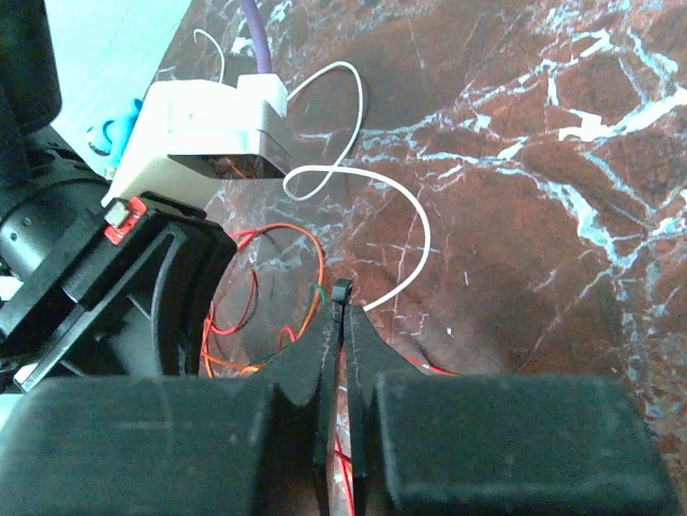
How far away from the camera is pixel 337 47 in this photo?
0.935 ft

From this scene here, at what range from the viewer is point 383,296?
0.205 meters

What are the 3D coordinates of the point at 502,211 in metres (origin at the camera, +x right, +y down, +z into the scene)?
(0.065, -0.021, 0.176)

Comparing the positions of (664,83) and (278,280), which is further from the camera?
(278,280)

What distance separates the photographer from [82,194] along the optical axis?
7.36 inches

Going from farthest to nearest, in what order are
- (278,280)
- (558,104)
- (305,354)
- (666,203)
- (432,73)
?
(278,280)
(432,73)
(558,104)
(666,203)
(305,354)

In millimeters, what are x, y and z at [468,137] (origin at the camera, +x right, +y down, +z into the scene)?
(57, -58, 196)

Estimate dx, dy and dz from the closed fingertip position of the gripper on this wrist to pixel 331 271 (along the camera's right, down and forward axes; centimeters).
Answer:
(-0.3, -1.2, 8.4)

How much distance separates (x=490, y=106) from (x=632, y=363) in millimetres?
122

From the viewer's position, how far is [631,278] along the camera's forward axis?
0.139 meters

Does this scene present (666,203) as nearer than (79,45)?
Yes

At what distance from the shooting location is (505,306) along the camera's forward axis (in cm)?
16.5

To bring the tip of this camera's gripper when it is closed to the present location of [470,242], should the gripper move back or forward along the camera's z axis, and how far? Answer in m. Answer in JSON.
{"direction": "forward", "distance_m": 0.033}

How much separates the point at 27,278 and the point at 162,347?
0.064 m

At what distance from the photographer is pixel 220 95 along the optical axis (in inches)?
6.42

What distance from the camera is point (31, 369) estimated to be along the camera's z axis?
17.2cm

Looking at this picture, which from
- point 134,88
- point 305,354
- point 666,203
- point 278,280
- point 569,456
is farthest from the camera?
point 134,88

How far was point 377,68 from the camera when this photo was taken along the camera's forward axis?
0.252 meters

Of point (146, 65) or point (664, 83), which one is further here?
point (146, 65)

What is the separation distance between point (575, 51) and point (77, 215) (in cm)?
22.0

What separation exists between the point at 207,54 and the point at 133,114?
0.445 feet

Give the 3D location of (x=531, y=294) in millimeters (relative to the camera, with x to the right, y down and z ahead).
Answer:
(70, 12, 159)

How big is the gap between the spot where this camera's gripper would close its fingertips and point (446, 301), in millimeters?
59

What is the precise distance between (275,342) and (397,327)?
3.39 inches

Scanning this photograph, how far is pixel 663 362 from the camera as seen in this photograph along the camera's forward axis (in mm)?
128

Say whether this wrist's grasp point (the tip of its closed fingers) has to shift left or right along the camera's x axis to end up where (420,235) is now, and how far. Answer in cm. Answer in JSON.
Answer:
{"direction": "right", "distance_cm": 4.1}

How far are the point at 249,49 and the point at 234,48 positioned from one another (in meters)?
0.032
